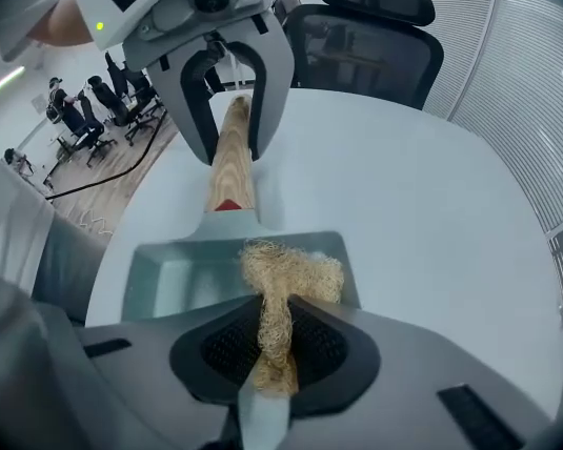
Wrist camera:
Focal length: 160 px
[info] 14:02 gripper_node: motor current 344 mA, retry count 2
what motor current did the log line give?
344 mA

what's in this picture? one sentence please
a gripper is holding a straw-coloured fibrous scrubber over a pale green pan on a white table, while another gripper holds the pan's wooden handle.

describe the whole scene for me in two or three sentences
two grey grippers with black fingers are working at a white table, one holding a pale green pan by its wooden handle and the other holding a fibrous tan scrubber. behind the table there's a dark office chair and some ribbed grey panelling. more chairs and a wooden-looking floor can be seen off to the left.

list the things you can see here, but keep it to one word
pan

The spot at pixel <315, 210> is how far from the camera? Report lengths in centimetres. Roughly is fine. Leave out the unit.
16

